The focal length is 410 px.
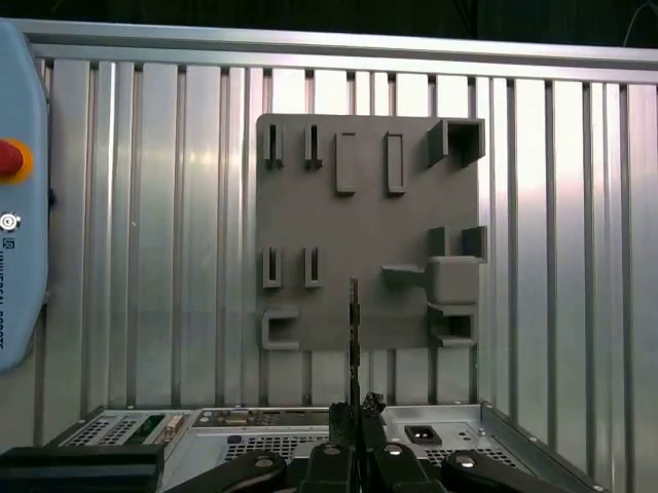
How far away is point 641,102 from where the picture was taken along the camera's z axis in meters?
0.41

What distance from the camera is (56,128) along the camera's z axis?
363 millimetres

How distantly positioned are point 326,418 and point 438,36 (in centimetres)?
121.7

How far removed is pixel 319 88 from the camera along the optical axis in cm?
38.2

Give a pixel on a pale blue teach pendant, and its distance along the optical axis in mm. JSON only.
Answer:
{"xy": [21, 205], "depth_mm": 328}

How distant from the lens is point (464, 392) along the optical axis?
38.5 centimetres

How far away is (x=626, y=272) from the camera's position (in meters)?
0.40

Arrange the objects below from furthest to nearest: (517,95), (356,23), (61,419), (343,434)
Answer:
(356,23)
(517,95)
(61,419)
(343,434)

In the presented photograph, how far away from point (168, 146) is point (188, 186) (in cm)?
4.1

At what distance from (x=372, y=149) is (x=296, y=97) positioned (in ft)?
0.28

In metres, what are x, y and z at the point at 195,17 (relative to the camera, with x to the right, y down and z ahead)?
(-0.376, -0.669, 1.151)

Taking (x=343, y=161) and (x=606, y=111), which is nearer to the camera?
(x=343, y=161)

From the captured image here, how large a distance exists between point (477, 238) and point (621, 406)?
231 mm

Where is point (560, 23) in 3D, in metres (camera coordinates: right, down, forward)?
(0.752, -0.739, 1.299)

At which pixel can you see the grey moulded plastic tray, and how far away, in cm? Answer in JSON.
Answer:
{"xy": [370, 220], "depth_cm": 37.6}

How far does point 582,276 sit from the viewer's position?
0.40m

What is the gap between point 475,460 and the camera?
0.11 m

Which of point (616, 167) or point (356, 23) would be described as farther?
point (356, 23)

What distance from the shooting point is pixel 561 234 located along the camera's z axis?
395mm
